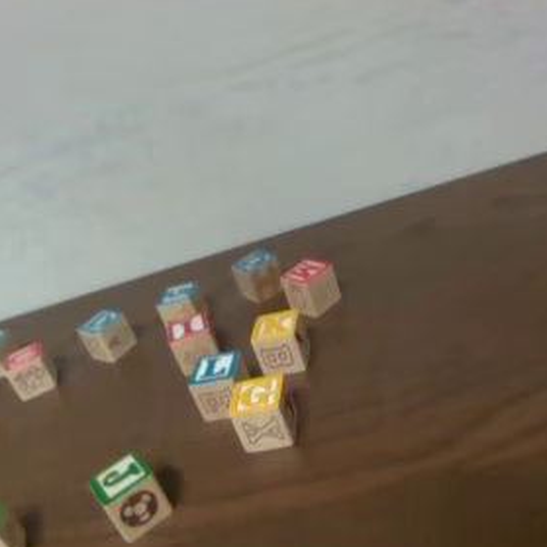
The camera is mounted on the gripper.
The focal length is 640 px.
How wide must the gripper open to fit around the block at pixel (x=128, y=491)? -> Maybe 28mm.
